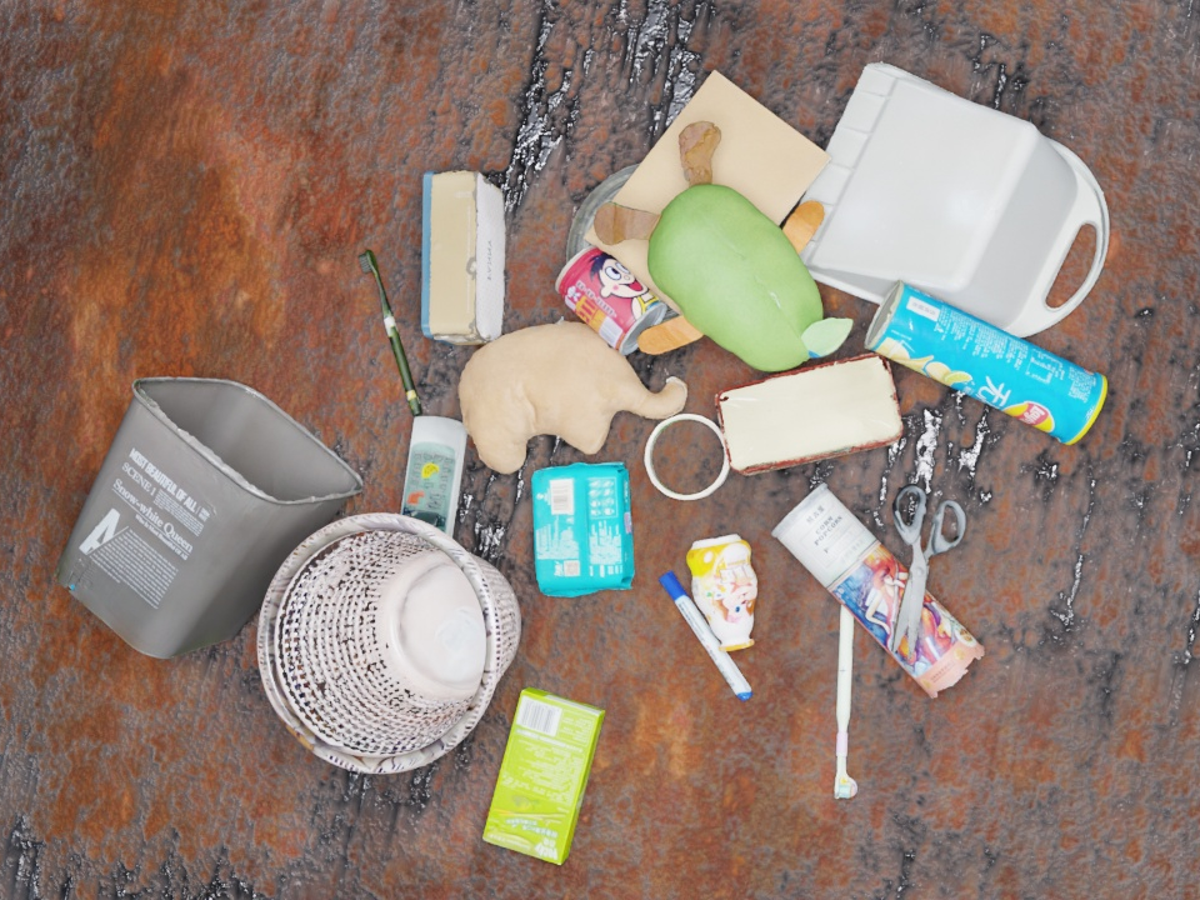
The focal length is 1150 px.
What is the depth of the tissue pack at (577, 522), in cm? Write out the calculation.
Edge pixels: (581, 462), (581, 596)
Real size across the line of sight ~ 13.3 cm
Size in the image = 596 - 462 = 134 px
Depth = focal length * real size / size in the image = 1150 * 13.3 / 134 = 114.1 cm
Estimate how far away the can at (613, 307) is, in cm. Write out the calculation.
Edge pixels: (568, 260), (644, 330)
Real size across the line of sight ~ 10.0 cm
Size in the image = sqrt((644 - 568)**2 + (330 - 260)**2) = 103 px
Depth = focal length * real size / size in the image = 1150 * 10.0 / 103 = 111.7 cm
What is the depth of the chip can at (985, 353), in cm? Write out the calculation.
Edge pixels: (877, 310), (1098, 416)
Real size across the line of sight ~ 22.4 cm
Size in the image = sqrt((1098 - 877)**2 + (416 - 310)**2) = 245 px
Depth = focal length * real size / size in the image = 1150 * 22.4 / 245 = 105.1 cm
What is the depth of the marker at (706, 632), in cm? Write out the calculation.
Edge pixels: (664, 573), (748, 699)
Real size across the line of sight ~ 14.9 cm
Size in the image = sqrt((748 - 664)**2 + (699 - 573)**2) = 151 px
Depth = focal length * real size / size in the image = 1150 * 14.9 / 151 = 113.5 cm
